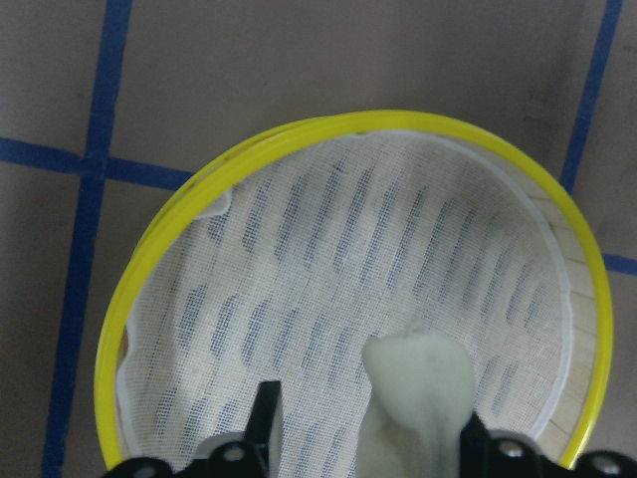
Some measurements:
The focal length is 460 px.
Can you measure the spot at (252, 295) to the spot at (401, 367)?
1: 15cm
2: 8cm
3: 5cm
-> 2: 8cm
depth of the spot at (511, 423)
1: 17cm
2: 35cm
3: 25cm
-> 3: 25cm
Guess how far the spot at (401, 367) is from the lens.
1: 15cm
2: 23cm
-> 1: 15cm
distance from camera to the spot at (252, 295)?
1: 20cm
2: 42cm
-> 1: 20cm
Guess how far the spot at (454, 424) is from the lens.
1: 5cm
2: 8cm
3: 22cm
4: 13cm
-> 4: 13cm
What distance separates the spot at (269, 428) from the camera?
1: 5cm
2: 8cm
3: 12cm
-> 3: 12cm
